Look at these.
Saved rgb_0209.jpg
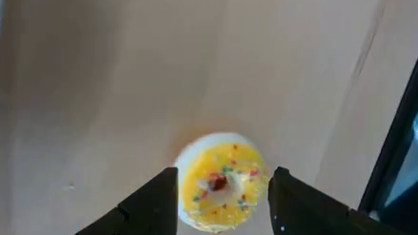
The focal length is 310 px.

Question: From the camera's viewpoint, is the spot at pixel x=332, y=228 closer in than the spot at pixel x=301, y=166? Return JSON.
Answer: {"value": true}

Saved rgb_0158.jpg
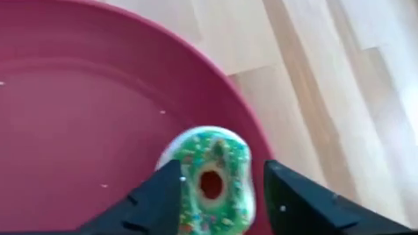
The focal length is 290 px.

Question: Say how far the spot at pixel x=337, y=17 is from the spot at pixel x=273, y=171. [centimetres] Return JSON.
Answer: {"value_cm": 13.0}

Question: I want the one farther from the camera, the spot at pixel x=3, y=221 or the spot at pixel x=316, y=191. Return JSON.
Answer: {"value": "spot at pixel x=3, y=221"}

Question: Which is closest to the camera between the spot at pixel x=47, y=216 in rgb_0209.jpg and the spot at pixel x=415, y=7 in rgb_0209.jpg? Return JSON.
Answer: {"value": "spot at pixel x=47, y=216 in rgb_0209.jpg"}

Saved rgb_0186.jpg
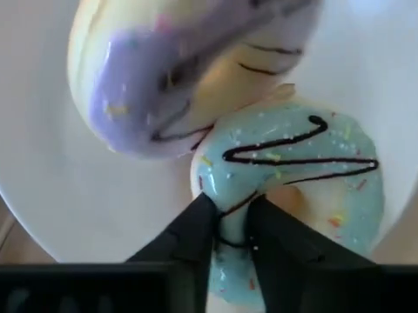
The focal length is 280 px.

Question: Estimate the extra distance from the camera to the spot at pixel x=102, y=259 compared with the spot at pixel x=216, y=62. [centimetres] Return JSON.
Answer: {"value_cm": 4.2}

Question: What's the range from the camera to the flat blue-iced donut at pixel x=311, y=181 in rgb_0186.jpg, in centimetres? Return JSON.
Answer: {"value_cm": 10.0}

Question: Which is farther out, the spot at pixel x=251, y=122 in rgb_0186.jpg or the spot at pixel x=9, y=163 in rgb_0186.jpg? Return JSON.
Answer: {"value": "spot at pixel x=9, y=163 in rgb_0186.jpg"}

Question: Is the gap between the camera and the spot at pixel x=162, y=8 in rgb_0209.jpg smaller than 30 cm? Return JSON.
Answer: {"value": true}

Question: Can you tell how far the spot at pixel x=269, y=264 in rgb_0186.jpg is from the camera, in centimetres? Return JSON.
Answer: {"value_cm": 7.8}

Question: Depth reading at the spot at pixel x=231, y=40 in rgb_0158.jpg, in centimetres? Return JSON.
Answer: {"value_cm": 15.5}

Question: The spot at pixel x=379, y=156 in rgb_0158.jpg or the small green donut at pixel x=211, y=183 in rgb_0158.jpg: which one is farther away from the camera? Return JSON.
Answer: {"value": "spot at pixel x=379, y=156 in rgb_0158.jpg"}

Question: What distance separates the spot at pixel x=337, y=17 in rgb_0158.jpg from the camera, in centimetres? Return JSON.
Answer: {"value_cm": 17.8}

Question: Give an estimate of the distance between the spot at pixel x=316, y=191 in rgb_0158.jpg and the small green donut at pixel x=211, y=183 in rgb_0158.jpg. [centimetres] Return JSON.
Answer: {"value_cm": 4.8}

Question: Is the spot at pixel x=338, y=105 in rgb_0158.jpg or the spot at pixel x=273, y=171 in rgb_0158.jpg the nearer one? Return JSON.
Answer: {"value": "spot at pixel x=273, y=171 in rgb_0158.jpg"}

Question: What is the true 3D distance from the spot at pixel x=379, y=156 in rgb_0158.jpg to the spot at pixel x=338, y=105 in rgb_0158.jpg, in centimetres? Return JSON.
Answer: {"value_cm": 3.8}

